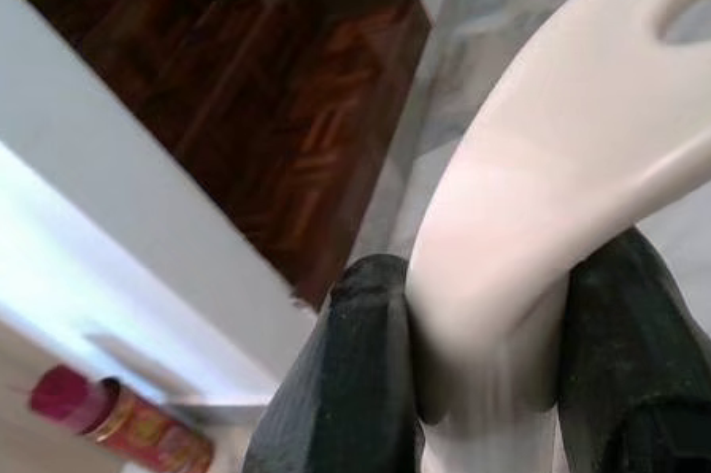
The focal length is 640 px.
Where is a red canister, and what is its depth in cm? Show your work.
Location: (103, 411)
Endpoints: (42, 377), (209, 465)
Span in the image = √((209 - 42)² + (465 - 377)²) = 189 px
Physical span ≈ 30.7 cm
Depth = focal length · physical span / span in the image = 640 · 30.7 / 189 = 104.0 cm
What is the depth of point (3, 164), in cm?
69.4
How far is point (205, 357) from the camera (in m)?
0.945
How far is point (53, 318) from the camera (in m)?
0.964
